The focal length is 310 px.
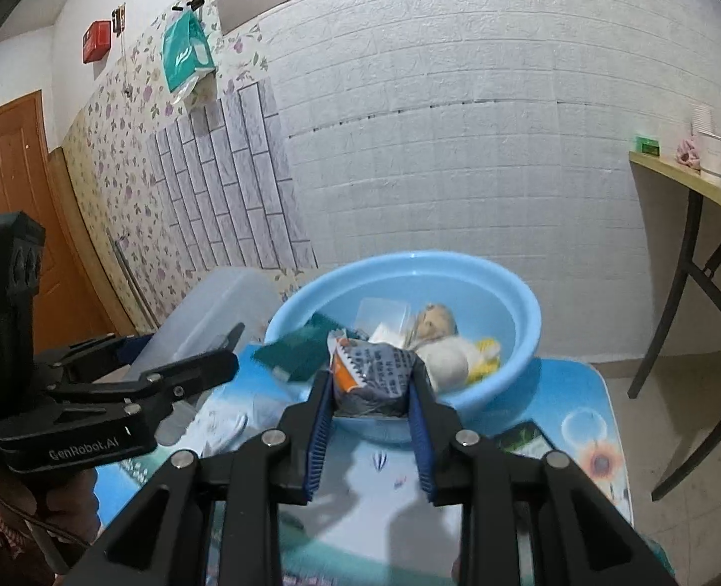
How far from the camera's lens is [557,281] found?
2.293 feet

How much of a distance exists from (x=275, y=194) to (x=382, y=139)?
35.5 cm

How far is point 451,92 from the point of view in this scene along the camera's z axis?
1.825ft

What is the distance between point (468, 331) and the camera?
0.330 meters

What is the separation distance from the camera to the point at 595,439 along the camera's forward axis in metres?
0.191

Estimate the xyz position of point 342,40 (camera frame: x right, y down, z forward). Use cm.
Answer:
(-4.9, -60.7, 54.8)

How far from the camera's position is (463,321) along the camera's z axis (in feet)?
1.105

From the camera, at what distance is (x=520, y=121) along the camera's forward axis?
0.535 metres

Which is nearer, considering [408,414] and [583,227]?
[408,414]

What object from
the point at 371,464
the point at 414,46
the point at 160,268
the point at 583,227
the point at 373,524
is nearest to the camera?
the point at 373,524

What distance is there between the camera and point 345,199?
78.3 centimetres

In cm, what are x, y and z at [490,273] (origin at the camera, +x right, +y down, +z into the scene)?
(14.0, -2.1, 31.0)

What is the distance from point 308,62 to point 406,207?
18.24 inches

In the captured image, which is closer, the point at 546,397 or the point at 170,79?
the point at 546,397

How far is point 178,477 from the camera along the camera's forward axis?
0.180 ft

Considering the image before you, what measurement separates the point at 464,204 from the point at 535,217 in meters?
0.182

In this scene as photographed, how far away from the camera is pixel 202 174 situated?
0.877m

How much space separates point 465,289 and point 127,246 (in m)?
1.634

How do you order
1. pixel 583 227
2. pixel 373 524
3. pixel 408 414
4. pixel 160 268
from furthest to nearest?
pixel 160 268
pixel 583 227
pixel 373 524
pixel 408 414

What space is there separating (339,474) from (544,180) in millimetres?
709

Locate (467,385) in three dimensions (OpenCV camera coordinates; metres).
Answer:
(0.071, 0.061, 0.187)

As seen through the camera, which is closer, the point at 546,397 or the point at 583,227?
the point at 546,397
